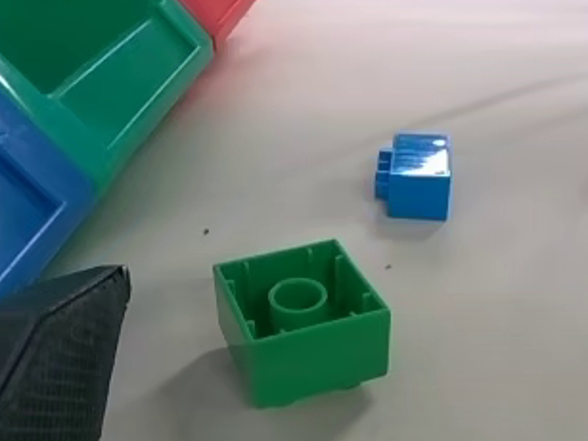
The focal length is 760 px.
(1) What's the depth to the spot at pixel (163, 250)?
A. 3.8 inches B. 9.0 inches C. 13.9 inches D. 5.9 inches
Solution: B
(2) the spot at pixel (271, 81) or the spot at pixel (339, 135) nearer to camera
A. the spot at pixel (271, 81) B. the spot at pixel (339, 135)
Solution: B
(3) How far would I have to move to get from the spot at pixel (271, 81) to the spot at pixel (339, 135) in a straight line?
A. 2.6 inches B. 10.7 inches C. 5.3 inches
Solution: A
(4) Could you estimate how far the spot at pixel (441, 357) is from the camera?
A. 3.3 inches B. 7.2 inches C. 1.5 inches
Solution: B
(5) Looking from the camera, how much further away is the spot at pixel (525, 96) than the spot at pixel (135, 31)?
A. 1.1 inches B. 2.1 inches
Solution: B
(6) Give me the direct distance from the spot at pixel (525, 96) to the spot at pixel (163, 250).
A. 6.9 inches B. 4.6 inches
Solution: A
